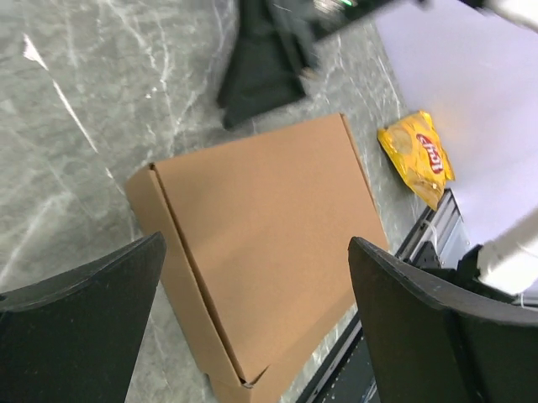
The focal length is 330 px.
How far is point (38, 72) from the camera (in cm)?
25.0
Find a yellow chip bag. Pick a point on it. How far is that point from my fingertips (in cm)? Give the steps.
Where the fingertips would meet: pixel (254, 242), depth ≈ 14.9 cm
Yellow chip bag: pixel (412, 142), depth ≈ 57.9 cm
Ahead = object depth - fingertip depth = 57.9 - 14.9 = 43.0 cm
Right of the fingertips ≈ 26.1 cm
Down from the fingertips ≈ -12.6 cm
Straight-line distance = √(ahead² + right² + down²) = √(43.0² + 26.1² + (-12.6)²) = 51.9 cm
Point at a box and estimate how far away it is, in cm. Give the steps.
Pixel: (258, 214)
Opposite edges: (232, 142), (305, 362)
Apparent size = √((305 - 232)² + (362 - 142)²) = 232 px
Real size ≈ 21.5 cm
Depth = focal length × real size / apparent size = 330 × 21.5 / 232 = 30.6 cm
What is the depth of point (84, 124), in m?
0.27
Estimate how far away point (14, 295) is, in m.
0.08
